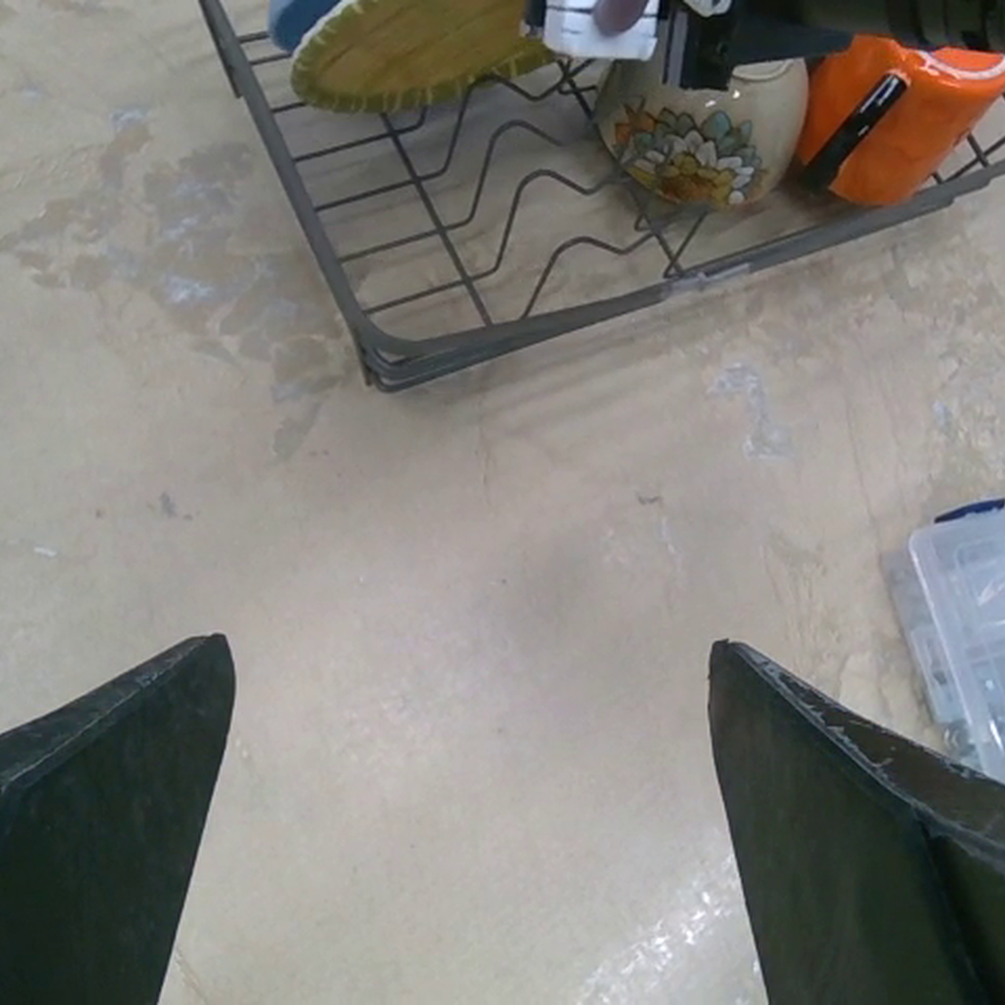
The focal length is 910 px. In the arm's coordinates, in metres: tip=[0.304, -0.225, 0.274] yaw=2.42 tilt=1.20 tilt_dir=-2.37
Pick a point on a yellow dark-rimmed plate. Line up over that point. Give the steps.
Yellow dark-rimmed plate: at (392, 57)
Where the gripper would land: (371, 765)
Offset right in the image ≈ -0.013 m, ignoring height (the point only appears right of the landing spot because of the viewpoint)
Offset up in the image ≈ 0.275 m
Image right, in the arm's axes = (cos(yaw), sin(yaw)) = (cos(2.42), sin(2.42)) = (-0.751, 0.661)
Image up, in the arm's axes = (-sin(yaw), cos(yaw)) = (-0.661, -0.751)
Move = offset right × image right + offset up × image up = -0.013 × (-0.751, 0.661) + 0.275 × (-0.661, -0.751) = (-0.172, -0.215) m
New position = tip + move = (0.304, -0.225) + (-0.172, -0.215) = (0.132, -0.440) m
Length of the move = √((-0.172)² + (-0.215)²) = 0.275 m
Lined up already (within 0.02 m)? 0.275 ≥ 0.02, so no
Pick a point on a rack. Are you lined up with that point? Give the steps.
Rack: at (490, 239)
Where the gripper would land: (371, 765)
Offset right in the image ≈ 0.048 m
Offset up in the image ≈ 0.267 m
Image right, in the arm's axes = (cos(yaw), sin(yaw)) = (cos(2.42), sin(2.42)) = (-0.751, 0.661)
Image up, in the arm's axes = (-sin(yaw), cos(yaw)) = (-0.661, -0.751)
Move = offset right × image right + offset up × image up = 0.048 × (-0.751, 0.661) + 0.267 × (-0.661, -0.751) = (-0.213, -0.169) m
New position = tip + move = (0.304, -0.225) + (-0.213, -0.169) = (0.091, -0.394) m
Length of the move = √((-0.213)² + (-0.169)²) = 0.272 m
Lined up (within 0.02 m)? 0.272 ≥ 0.02, so no
